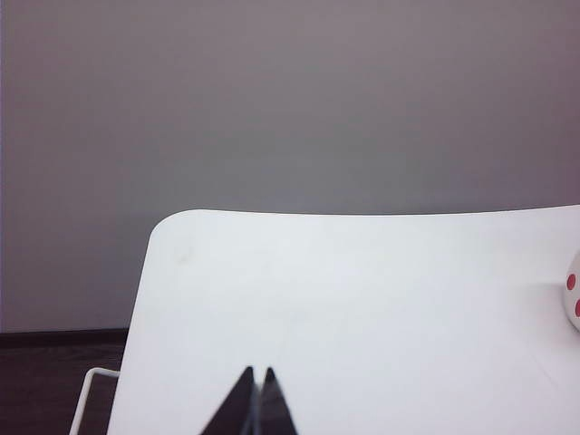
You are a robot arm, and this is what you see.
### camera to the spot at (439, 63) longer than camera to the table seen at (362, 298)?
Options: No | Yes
Yes

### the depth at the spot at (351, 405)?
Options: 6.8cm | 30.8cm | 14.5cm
30.8cm

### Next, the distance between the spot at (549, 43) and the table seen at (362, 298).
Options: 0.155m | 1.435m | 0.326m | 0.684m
0.684m

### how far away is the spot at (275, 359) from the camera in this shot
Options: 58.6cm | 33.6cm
33.6cm

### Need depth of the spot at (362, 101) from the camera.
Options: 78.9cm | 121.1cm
78.9cm

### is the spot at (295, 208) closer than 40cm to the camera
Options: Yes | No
No

